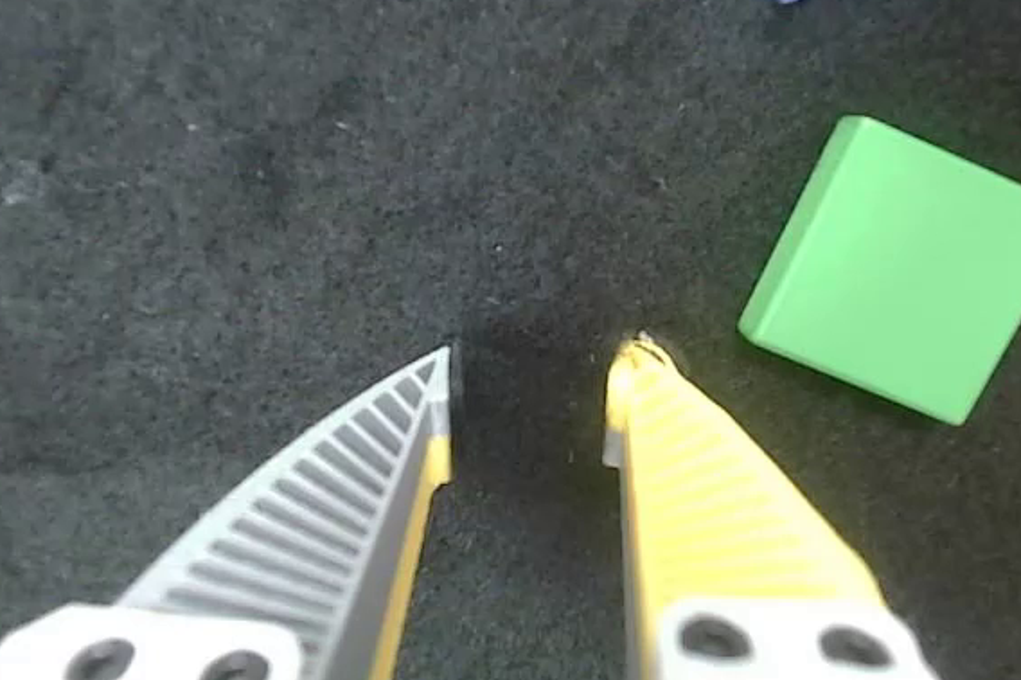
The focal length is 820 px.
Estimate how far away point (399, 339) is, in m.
0.141
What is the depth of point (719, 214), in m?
0.134
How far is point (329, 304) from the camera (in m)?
0.140
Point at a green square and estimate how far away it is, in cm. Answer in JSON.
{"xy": [910, 270], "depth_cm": 12.7}
